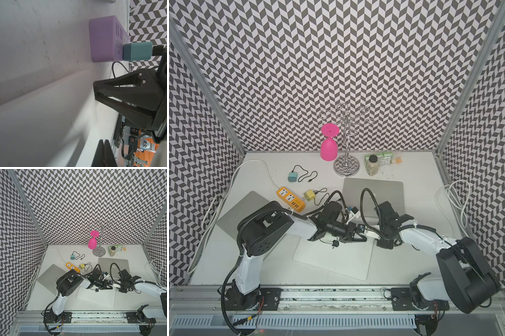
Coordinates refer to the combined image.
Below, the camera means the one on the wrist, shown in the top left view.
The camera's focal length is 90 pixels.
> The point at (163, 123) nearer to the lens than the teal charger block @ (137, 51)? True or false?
True.
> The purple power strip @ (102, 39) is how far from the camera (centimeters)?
About 11.1cm.
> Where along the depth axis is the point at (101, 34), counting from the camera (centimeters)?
About 11.0cm.
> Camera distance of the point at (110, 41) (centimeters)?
About 10.8cm.
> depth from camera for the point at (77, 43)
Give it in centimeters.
About 9.5cm.
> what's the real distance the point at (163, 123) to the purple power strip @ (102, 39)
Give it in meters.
About 0.118m.
